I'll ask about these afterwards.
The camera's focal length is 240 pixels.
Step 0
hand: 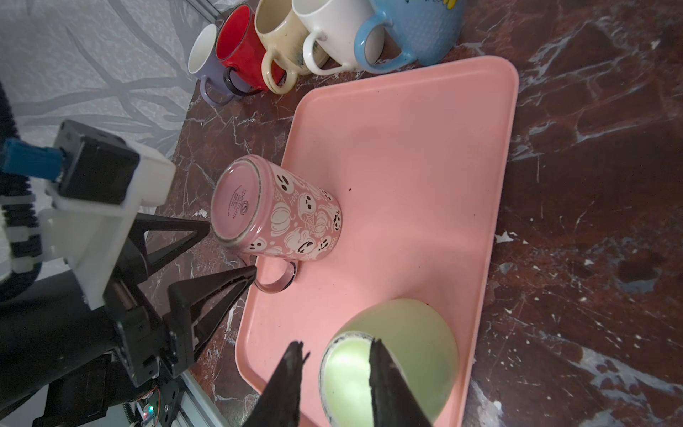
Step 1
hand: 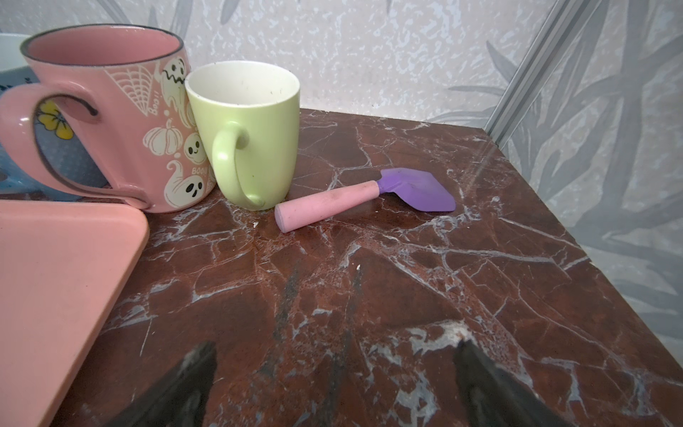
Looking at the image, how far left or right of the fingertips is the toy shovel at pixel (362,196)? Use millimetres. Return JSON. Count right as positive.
{"right_mm": 31}

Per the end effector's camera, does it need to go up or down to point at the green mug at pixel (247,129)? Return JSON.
{"value": "up"}

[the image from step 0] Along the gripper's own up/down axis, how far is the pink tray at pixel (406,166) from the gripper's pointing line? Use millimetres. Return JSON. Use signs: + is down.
{"down_mm": -16}

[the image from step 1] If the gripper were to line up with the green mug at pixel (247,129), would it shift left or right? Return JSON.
{"value": "left"}

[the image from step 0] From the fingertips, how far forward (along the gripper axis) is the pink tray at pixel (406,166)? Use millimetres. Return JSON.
{"value_mm": 190}

